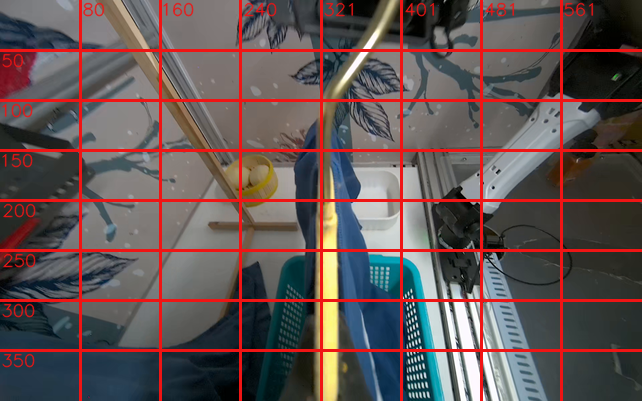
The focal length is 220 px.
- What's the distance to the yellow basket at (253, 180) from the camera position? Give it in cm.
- Around 71.2 centimetres
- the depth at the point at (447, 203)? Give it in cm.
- Around 45.2 centimetres
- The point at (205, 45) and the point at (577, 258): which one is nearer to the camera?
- The point at (577, 258)
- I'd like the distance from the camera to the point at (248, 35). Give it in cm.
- Around 58.0 centimetres
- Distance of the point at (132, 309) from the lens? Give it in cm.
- Around 58.7 centimetres
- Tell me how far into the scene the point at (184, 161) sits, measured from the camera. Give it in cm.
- Around 76.4 centimetres
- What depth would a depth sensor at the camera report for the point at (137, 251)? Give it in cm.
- Around 60.8 centimetres
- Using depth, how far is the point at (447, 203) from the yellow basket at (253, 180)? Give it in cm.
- Around 53.6 centimetres
